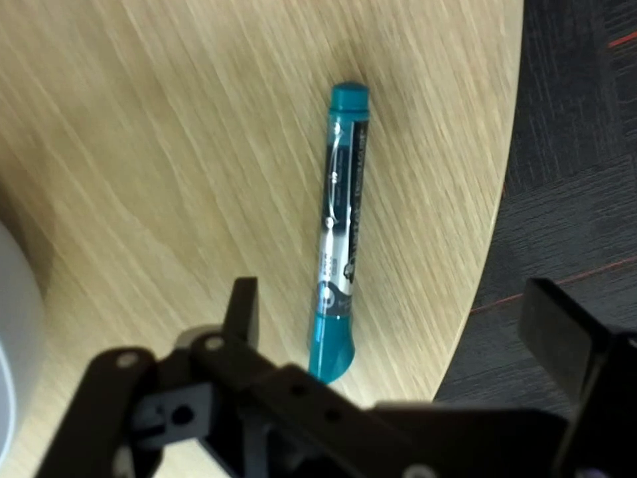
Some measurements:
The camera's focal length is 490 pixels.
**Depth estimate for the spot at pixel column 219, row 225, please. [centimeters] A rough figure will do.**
About 22 cm

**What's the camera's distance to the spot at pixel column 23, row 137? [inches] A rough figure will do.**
About 8 in

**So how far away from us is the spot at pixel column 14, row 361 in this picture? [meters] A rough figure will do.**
About 0.17 m

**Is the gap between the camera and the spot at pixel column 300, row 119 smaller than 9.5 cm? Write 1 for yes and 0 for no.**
0

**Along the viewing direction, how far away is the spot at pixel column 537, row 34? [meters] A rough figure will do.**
About 0.82 m

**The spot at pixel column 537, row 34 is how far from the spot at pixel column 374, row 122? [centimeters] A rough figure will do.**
About 77 cm

